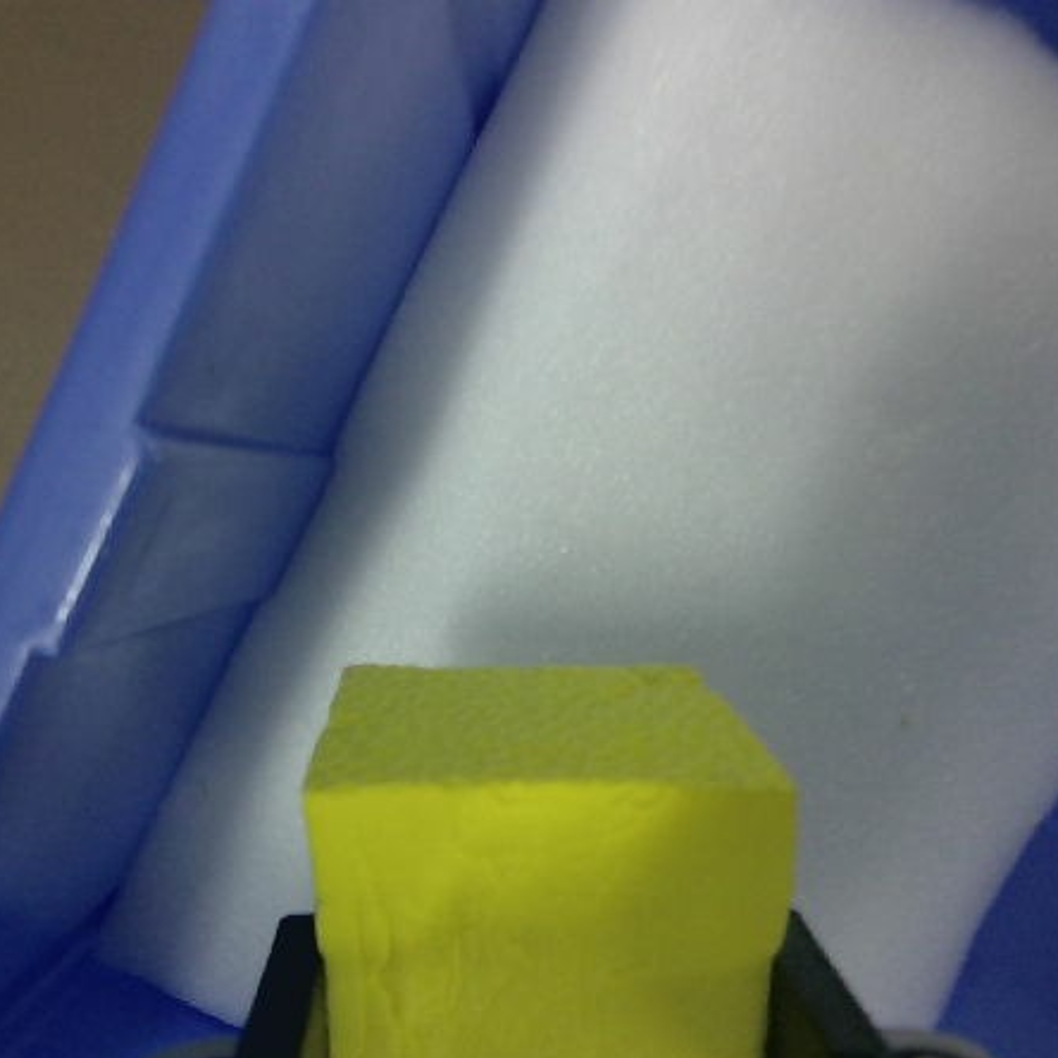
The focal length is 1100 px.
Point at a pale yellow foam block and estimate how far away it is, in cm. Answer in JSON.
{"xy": [551, 847], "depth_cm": 12.9}
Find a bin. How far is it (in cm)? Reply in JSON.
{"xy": [325, 117], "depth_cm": 14.1}
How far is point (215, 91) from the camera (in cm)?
12.3
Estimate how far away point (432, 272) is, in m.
0.229
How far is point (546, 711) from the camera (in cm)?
15.5
